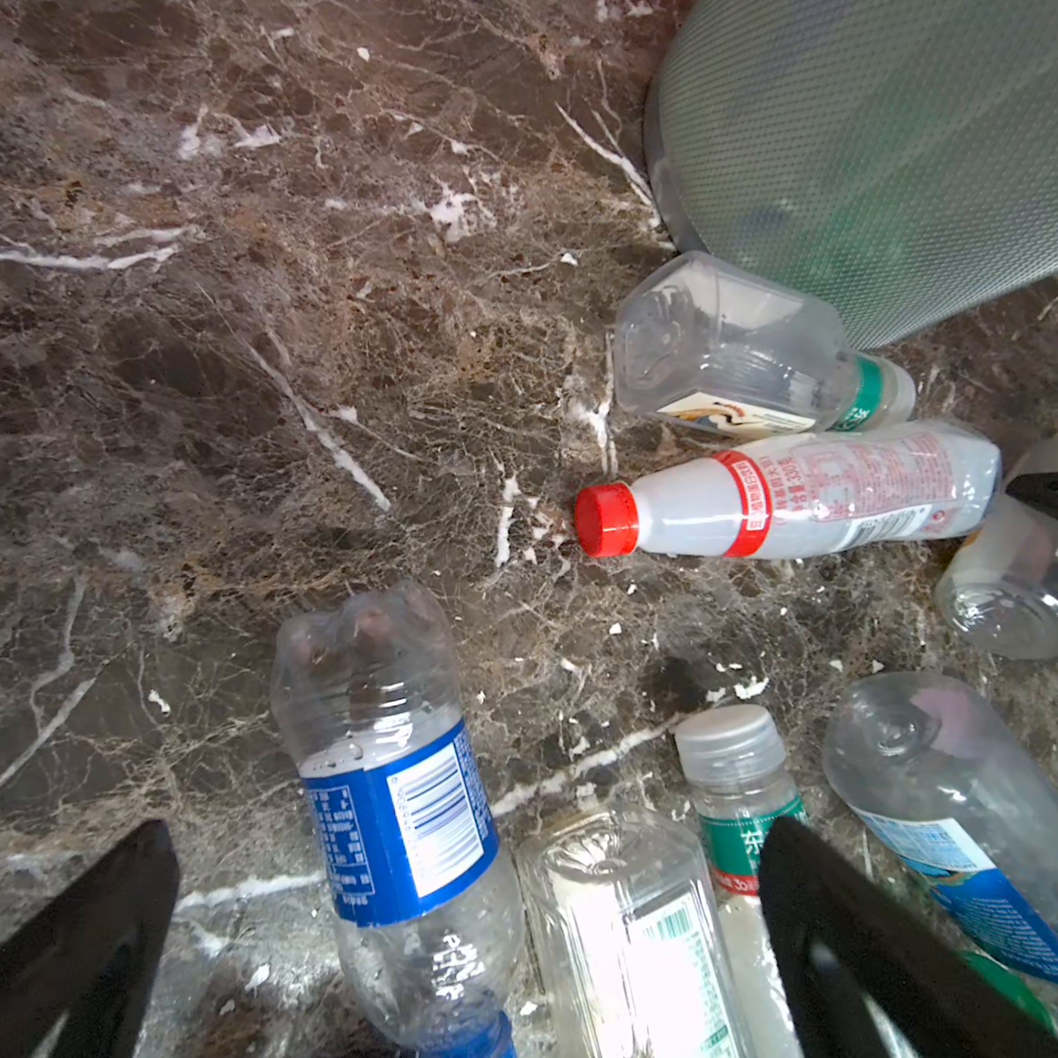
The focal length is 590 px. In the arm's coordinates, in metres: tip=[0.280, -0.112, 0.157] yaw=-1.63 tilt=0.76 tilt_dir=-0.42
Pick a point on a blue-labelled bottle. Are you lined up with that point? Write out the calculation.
Blue-labelled bottle: pixel (392, 807)
Spot straight below the gripper: (362, 767)
Error right in the picture ≈ 0.009 m
Error up in the picture ≈ -0.011 m
Picture right, in the arm's axes = (cos(yaw), sin(yaw)) = (cos(-1.63), sin(-1.63)) = (-0.059, -0.998)
Picture up, in the arm's axes = (-sin(yaw), cos(yaw)) = (0.998, -0.059)
Move = error right × picture right + error up × picture up = 0.009 × (-0.059, -0.998) + (-0.011) × (0.998, -0.059) = (-0.012, -0.008) m
Goal = tip + move = (0.280, -0.112) + (-0.012, -0.008) = (0.268, -0.120) m
Distance to move = √((-0.012)² + (-0.008)²) = 0.014 m
Lined up (within 0.02 m)? 0.014 < 0.02, so yes
